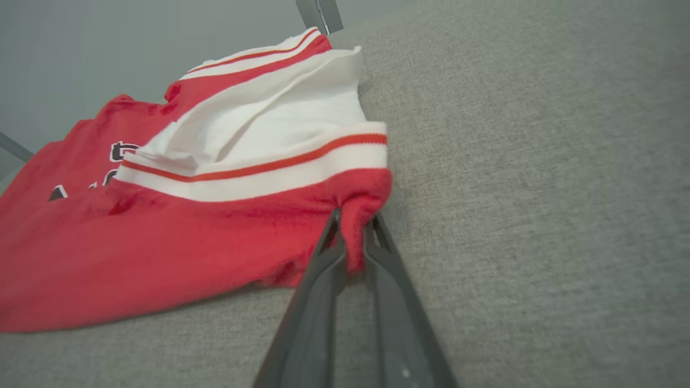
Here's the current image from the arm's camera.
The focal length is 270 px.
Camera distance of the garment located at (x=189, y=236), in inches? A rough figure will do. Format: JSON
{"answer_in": 5}

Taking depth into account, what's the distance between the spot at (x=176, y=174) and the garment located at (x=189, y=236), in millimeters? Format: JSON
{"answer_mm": 36}

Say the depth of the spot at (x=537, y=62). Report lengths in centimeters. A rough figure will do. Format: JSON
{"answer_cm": 14}

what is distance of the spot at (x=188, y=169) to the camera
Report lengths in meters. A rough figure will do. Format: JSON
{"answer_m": 0.14}

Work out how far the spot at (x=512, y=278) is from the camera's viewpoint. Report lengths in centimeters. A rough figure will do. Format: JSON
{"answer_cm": 9}

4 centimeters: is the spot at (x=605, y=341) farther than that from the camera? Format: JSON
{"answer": true}

